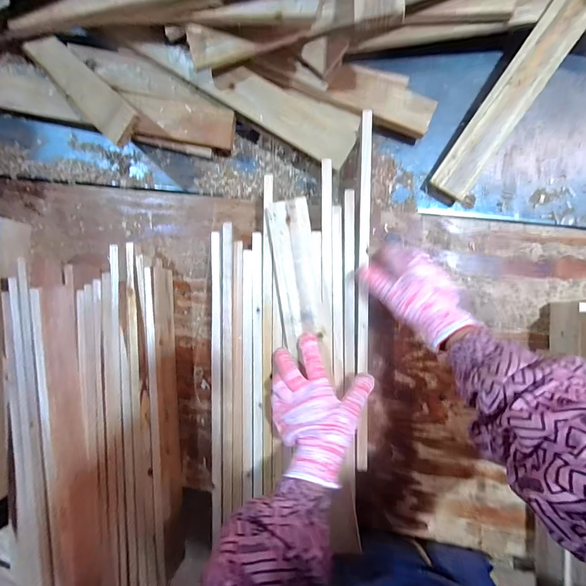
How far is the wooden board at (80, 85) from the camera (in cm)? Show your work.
Edges: (28, 41), (132, 136)
Actual size: about 24.2 cm
Apparent size = sqrt((132 - 28)^2 + (136 - 41)^2) = 141 px
Focal length: about 320 px
Distance from the camera = focal length * actual size / apparent size = 320 * 24.2 / 141 = 54.9 cm
